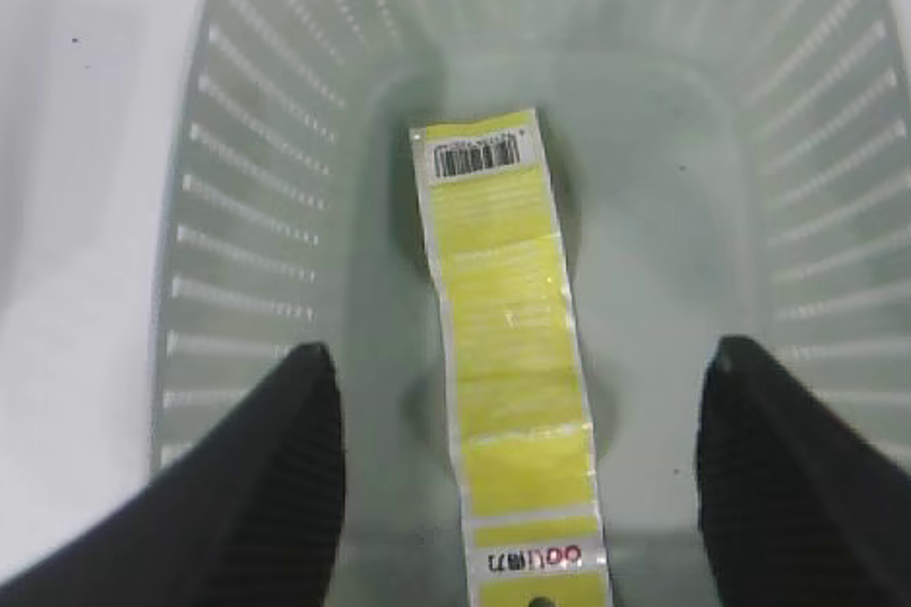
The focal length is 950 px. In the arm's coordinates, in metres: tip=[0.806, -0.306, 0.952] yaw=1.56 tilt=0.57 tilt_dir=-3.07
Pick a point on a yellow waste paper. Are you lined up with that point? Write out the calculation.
Yellow waste paper: at (516, 404)
Going straight down, the gripper lands at: (529, 332)
Error right in the picture: about -0.003 m
Error up in the picture: about -0.019 m
Picture right, in the arm's axes = (cos(yaw), sin(yaw)) = (cos(1.56), sin(1.56)) = (0.011, 1.000)
Picture up, in the arm's axes = (-sin(yaw), cos(yaw)) = (-1.000, 0.011)
Move = error right * picture right + error up * picture up = -0.003 * (0.011, 1.000) + (-0.019) * (-1.000, 0.011) = (0.019, -0.003) m
Goal = tip + move = (0.806, -0.306) + (0.019, -0.003) = (0.825, -0.309) m
Length of the move = sqrt(0.019^2 + (-0.003)^2) = 0.019 m
Lined up (within 0.02 m)? 0.019 < 0.02, so yes
